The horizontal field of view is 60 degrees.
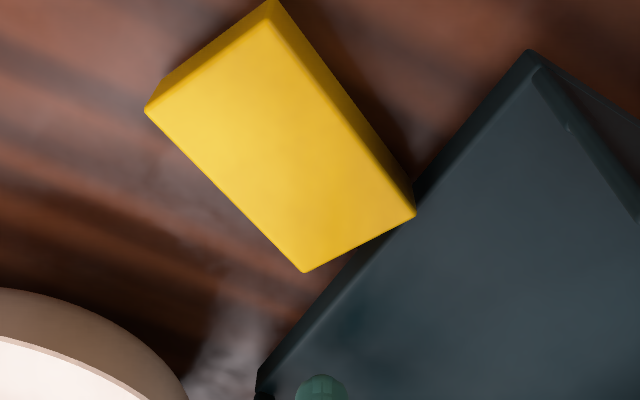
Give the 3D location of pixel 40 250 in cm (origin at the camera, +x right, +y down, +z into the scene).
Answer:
(-11.8, 2.1, 23.5)

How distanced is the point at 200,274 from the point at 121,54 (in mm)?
100

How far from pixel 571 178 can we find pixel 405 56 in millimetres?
71

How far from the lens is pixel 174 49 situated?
0.183m

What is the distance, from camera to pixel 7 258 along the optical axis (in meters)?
0.238

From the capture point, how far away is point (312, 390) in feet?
0.714

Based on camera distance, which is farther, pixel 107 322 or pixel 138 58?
pixel 107 322

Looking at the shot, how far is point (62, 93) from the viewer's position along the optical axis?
0.632 feet

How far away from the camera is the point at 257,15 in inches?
6.40

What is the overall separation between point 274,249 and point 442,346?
0.085 meters

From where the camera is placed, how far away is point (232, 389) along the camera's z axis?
0.289 metres

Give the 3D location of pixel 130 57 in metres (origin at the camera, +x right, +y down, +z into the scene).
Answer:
(-0.063, -0.047, 0.184)

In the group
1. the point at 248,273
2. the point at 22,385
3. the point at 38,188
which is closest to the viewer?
the point at 38,188

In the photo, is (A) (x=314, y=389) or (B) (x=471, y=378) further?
(B) (x=471, y=378)

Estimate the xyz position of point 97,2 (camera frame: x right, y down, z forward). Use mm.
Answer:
(-69, -62, 174)

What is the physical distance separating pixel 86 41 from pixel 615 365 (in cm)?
25.2

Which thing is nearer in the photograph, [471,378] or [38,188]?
[38,188]

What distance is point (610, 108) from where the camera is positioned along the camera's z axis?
177 mm

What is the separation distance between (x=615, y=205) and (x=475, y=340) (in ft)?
0.269

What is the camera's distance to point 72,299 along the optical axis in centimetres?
25.2

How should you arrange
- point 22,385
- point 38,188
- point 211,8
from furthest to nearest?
1. point 22,385
2. point 38,188
3. point 211,8

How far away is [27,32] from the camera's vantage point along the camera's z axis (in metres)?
0.180

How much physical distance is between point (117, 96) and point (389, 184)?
9.8 cm
